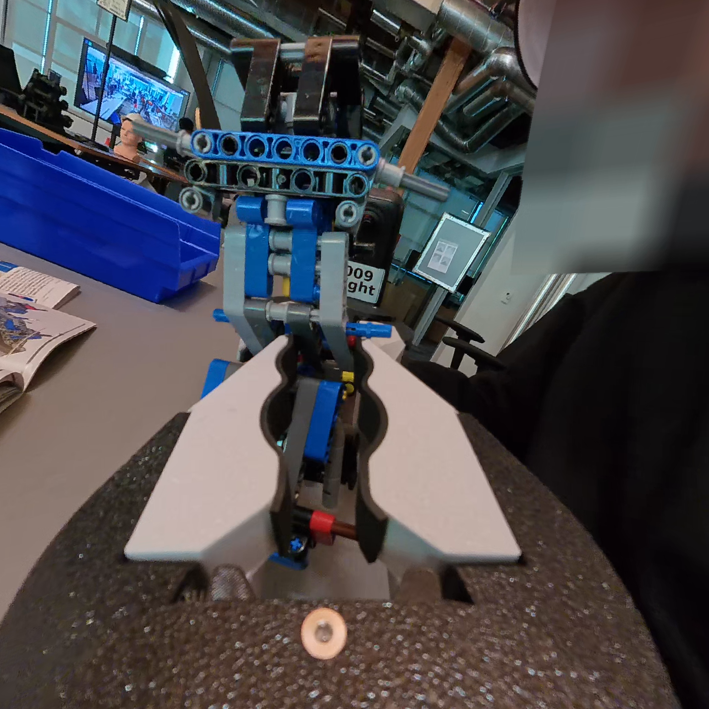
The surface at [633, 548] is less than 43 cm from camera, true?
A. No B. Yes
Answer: B. Yes
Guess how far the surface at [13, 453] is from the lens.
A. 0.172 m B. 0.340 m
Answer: A. 0.172 m
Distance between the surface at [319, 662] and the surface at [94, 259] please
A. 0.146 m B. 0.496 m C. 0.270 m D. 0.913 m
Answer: B. 0.496 m
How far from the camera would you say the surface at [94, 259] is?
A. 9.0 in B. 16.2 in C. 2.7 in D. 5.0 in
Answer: B. 16.2 in
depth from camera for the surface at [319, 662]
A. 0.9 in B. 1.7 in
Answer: B. 1.7 in
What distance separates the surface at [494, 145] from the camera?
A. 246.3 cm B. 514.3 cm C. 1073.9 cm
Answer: B. 514.3 cm
